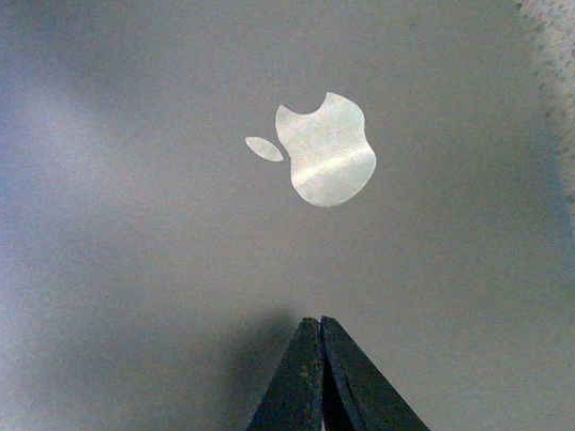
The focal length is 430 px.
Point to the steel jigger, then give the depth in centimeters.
No steel jigger in view.
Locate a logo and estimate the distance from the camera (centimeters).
326,151, 12 cm
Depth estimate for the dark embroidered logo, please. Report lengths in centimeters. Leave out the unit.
Not found.
